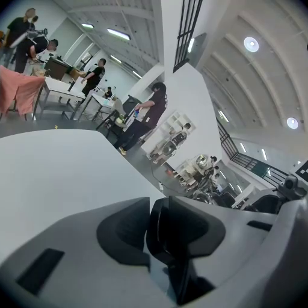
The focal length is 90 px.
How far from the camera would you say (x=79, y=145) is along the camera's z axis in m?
0.312

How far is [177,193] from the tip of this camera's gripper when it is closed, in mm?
2905

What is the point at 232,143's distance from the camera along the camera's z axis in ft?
16.233

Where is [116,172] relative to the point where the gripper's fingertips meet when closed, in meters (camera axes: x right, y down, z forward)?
(-0.169, 0.030, 0.257)

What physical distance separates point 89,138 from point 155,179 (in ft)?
6.879

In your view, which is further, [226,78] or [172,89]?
[226,78]

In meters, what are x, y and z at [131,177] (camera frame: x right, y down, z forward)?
(-0.102, 0.108, 0.414)

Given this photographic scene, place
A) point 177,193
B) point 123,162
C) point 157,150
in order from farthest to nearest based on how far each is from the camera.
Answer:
point 157,150 → point 177,193 → point 123,162

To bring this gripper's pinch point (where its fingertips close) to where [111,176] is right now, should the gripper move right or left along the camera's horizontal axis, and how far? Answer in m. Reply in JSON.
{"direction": "left", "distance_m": 0.180}

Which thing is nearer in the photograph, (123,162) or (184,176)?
(123,162)

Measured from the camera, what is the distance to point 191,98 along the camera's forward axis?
123.54 inches

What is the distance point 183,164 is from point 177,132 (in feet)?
4.640

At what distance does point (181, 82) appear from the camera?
3.018 meters

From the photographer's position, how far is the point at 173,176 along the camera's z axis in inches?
140.12

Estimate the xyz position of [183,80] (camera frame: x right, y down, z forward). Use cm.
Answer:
(116.7, -299.0, 299.8)

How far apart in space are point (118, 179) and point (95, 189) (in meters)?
0.105

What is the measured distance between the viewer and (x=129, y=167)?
452mm

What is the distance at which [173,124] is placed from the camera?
3344 millimetres

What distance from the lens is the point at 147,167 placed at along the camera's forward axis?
2.505 meters

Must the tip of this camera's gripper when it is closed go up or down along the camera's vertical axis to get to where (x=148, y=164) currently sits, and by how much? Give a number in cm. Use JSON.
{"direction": "down", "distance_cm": 25.9}

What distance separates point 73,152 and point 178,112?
3.561 metres

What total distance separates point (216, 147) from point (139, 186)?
14.229ft

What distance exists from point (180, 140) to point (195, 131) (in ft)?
2.756

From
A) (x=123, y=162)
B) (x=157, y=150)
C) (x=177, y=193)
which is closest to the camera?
(x=123, y=162)

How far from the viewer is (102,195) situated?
253 mm

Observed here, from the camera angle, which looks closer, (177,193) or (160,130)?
(177,193)

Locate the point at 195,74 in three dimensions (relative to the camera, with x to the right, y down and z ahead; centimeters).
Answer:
(172.7, -335.7, 284.5)
